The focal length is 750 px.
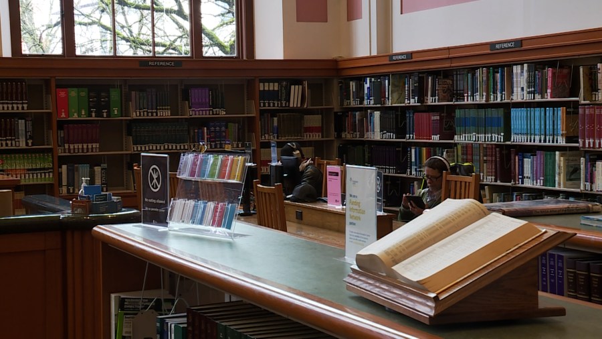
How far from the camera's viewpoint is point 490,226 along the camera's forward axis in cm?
142

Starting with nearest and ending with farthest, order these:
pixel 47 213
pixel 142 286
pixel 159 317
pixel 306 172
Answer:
pixel 159 317 < pixel 142 286 < pixel 47 213 < pixel 306 172

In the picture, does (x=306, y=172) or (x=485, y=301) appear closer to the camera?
(x=485, y=301)

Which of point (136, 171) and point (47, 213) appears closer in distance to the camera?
point (47, 213)

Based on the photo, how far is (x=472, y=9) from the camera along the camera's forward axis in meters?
8.14

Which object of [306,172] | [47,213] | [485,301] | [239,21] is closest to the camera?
[485,301]

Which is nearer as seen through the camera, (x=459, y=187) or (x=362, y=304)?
(x=362, y=304)

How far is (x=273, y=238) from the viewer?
241cm

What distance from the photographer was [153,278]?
9.00 feet

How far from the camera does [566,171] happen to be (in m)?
6.64

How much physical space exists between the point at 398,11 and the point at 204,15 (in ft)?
8.94

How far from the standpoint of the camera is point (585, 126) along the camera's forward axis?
639cm

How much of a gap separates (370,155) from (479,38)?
209cm

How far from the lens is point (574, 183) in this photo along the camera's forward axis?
6.64 metres

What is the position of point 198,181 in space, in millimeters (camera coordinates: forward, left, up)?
(2633, 358, -43)

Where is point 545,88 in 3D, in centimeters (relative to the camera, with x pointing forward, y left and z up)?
(681, -222, 73)

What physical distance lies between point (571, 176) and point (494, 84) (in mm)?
1244

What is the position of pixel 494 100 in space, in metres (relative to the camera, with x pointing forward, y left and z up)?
(7.36, -1.90, 0.68)

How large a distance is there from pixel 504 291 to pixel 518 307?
0.04m

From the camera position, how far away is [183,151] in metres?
9.36

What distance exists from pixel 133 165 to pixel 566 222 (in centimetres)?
693

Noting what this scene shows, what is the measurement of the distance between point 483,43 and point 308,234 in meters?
2.95

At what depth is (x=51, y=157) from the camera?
8.80m
